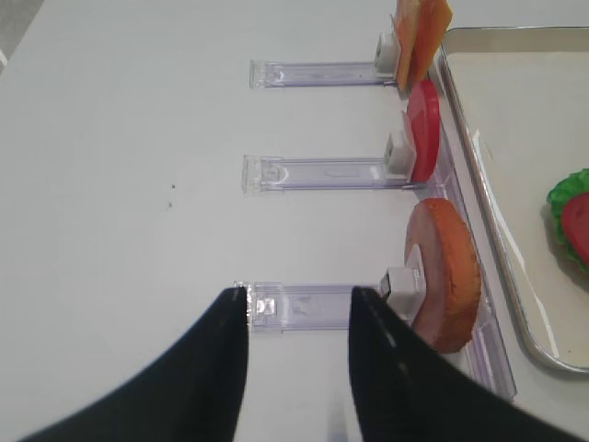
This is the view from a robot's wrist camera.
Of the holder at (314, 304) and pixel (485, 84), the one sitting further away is pixel (485, 84).
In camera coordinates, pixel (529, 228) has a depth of 35 cm.
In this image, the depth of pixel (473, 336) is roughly 30 cm.
